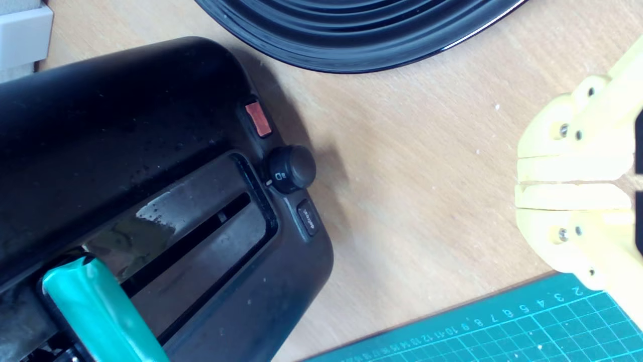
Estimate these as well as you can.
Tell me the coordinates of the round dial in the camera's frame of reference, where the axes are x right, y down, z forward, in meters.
-0.017, -0.019, 0.323
